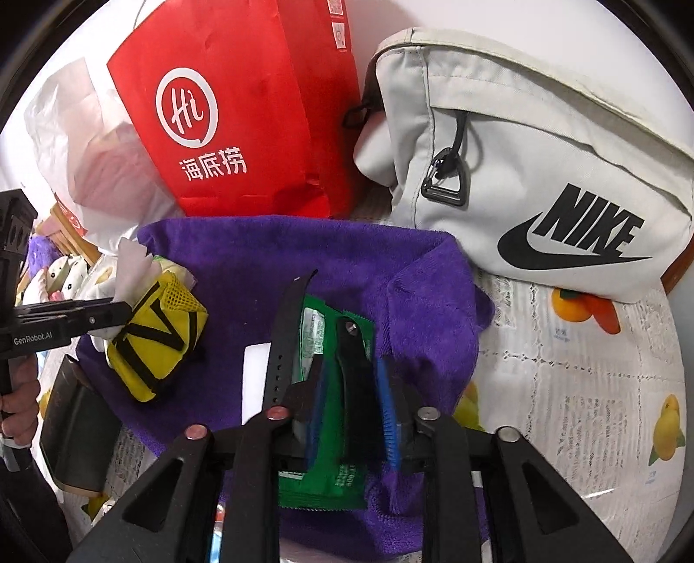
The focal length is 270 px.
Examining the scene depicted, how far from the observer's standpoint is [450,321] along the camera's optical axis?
14.0cm

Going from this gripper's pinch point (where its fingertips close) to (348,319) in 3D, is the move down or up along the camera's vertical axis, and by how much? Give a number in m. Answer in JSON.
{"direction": "up", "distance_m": 0.021}

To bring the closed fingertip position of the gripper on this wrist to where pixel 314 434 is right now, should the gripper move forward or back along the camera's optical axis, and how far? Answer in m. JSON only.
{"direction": "back", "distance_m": 0.055}

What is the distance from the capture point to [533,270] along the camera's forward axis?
0.546ft

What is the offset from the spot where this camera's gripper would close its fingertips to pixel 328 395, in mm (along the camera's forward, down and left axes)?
(1, 15, 14)

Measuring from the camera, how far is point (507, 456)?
5.4 cm

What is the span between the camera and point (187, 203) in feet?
0.885

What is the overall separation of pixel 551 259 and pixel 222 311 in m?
0.265

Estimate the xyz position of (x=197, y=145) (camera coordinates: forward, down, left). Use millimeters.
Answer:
(188, -138, 144)

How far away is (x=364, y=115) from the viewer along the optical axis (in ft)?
0.705

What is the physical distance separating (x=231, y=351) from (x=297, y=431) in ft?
0.457

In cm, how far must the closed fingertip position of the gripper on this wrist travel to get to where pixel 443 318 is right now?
5.6

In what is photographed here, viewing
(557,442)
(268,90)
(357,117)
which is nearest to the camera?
(557,442)

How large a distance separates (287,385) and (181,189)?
0.268 metres

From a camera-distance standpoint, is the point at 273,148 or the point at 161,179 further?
the point at 161,179

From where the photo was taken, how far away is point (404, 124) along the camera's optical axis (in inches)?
6.23

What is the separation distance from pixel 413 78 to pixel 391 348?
7.07 inches

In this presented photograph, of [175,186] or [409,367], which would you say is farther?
[175,186]

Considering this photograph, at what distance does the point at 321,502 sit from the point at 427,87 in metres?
0.242

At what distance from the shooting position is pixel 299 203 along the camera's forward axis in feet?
0.724

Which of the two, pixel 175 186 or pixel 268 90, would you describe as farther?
pixel 175 186

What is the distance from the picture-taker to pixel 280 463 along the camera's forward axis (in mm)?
65

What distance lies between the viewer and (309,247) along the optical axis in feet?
0.731

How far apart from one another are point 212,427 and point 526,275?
0.849ft

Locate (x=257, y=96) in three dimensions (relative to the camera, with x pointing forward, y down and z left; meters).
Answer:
(0.143, -0.141, 0.068)

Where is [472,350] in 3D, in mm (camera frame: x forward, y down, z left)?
(129, 30, -63)

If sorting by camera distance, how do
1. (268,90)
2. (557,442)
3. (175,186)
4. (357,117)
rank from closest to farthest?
1. (557,442)
2. (268,90)
3. (357,117)
4. (175,186)
